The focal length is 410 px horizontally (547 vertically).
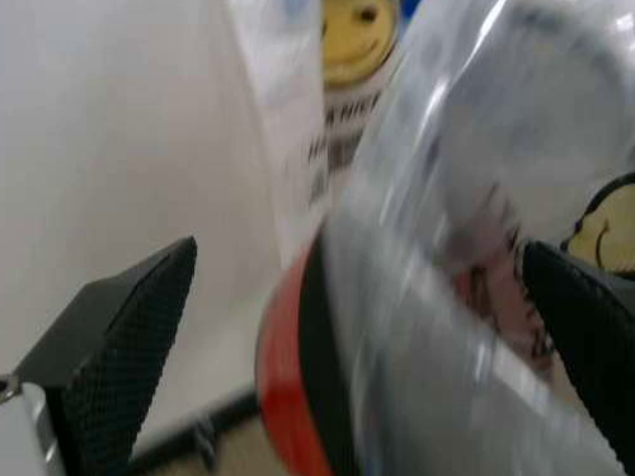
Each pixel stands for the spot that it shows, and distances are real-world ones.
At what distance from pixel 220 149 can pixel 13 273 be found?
23.2 centimetres

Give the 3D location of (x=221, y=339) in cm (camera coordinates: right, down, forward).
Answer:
(-13.0, 10.4, 56.8)

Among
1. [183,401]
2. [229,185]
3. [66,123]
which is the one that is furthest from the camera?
[183,401]

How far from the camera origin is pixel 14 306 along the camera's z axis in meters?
0.445

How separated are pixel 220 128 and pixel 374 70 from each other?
0.180m

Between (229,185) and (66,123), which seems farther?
(229,185)

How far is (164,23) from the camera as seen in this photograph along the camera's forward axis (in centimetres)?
39.7

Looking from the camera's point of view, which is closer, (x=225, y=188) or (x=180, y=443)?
(x=225, y=188)

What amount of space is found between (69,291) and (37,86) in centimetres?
16.9

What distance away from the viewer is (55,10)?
0.362 meters

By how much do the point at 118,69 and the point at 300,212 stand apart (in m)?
0.210

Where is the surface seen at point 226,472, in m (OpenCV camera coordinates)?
(-0.131, 0.257, 0.600)

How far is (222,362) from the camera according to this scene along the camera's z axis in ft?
1.921

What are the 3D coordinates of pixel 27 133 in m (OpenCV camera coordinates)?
(-0.268, -0.072, 0.390)

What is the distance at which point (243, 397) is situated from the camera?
62.4 cm

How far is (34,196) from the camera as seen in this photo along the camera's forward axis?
1.349 feet

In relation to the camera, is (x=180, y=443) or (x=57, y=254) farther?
(x=180, y=443)

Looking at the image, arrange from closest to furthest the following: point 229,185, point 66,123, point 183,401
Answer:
1. point 66,123
2. point 229,185
3. point 183,401

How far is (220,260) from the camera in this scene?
0.519 m

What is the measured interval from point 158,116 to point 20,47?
117 mm

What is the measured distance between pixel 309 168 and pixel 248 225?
0.349 feet

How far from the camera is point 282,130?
41.2cm

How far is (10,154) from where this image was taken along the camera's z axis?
390 mm
